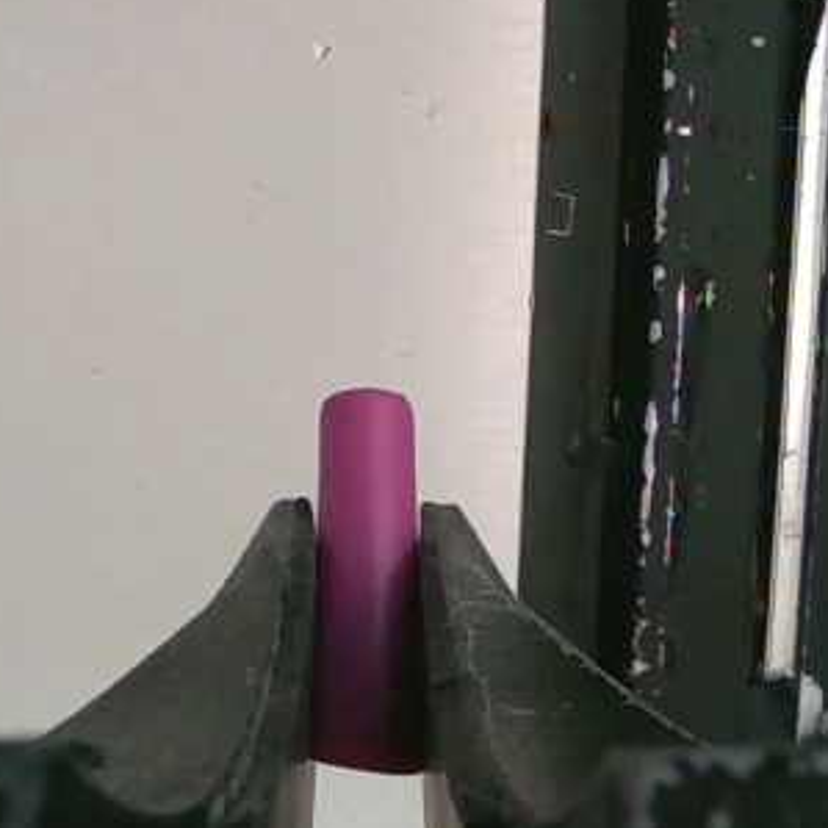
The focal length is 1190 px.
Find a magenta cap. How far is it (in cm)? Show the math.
Pixel: (369, 546)
Edges: (369, 389), (369, 771)
Span in the image = 771 - 389 = 382 px
Actual span ~ 4.1 cm
Depth = focal length * actual span / span in the image = 1190 * 4.1 / 382 = 12.8 cm
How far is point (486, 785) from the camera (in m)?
0.067
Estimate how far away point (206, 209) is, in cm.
35.8
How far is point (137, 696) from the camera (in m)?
0.087
